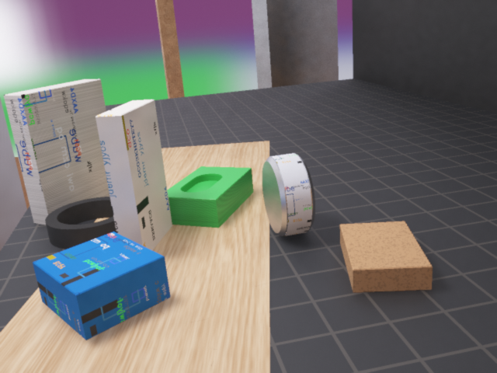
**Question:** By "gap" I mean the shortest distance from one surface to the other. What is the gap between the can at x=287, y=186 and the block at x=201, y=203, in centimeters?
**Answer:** 4.7 cm.

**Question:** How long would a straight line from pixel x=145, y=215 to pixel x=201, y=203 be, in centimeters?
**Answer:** 7.8 cm.

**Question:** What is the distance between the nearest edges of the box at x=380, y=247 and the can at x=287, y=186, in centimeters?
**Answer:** 2.6 cm.

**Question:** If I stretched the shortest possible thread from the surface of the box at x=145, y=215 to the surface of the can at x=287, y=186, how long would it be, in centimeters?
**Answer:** 10.9 cm.

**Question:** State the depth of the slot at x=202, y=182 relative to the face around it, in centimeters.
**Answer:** 1.0 cm.

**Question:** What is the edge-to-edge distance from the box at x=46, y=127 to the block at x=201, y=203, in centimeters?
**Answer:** 12.1 cm.

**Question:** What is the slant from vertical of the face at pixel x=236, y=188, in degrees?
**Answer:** 1°.

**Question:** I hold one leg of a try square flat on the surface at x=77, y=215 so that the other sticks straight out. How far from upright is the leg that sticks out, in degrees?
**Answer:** 90°.

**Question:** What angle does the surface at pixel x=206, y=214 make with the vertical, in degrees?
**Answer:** 0°.

